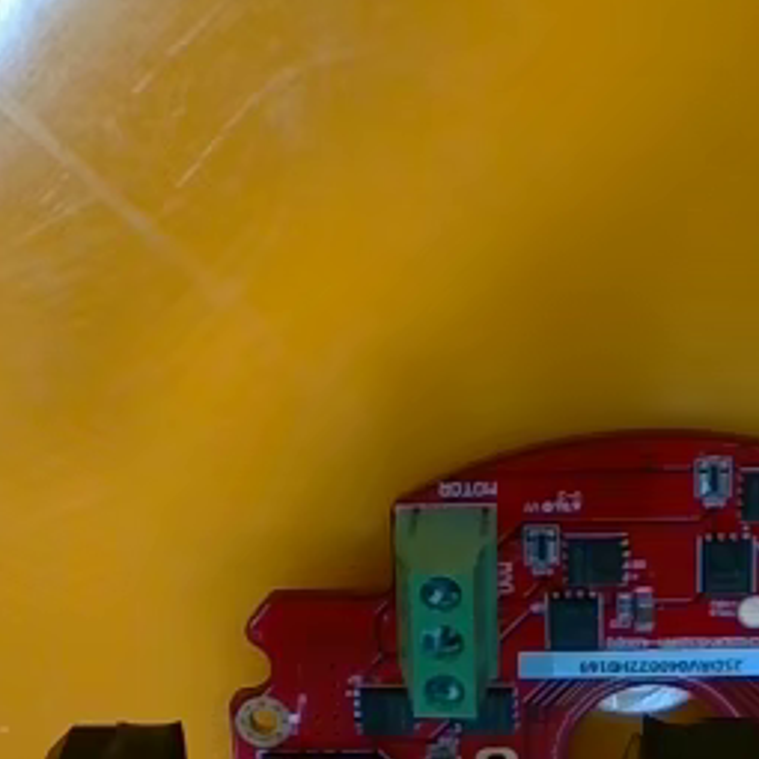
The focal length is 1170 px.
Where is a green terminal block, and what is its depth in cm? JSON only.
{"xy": [447, 575], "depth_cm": 11.0}
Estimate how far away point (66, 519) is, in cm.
12.8
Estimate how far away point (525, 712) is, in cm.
12.6
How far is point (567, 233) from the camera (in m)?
0.115
